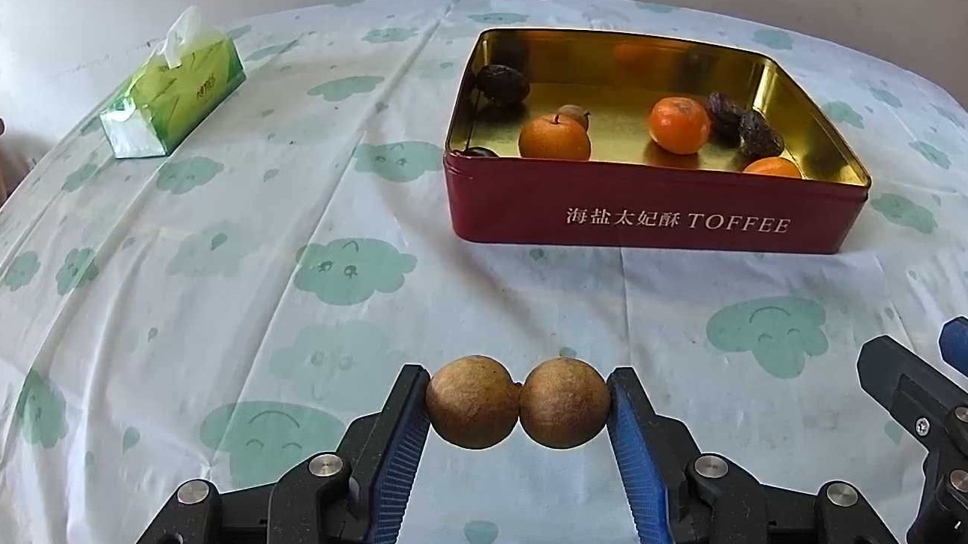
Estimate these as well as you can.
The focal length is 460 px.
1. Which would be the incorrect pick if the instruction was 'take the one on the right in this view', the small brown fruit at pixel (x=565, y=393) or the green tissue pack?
the green tissue pack
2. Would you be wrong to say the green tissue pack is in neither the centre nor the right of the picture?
no
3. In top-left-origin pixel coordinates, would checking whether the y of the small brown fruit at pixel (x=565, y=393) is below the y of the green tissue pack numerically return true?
no
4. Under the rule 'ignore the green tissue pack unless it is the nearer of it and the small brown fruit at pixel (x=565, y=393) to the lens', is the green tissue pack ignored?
yes
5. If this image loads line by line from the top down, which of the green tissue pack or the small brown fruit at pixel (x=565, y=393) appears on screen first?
the green tissue pack
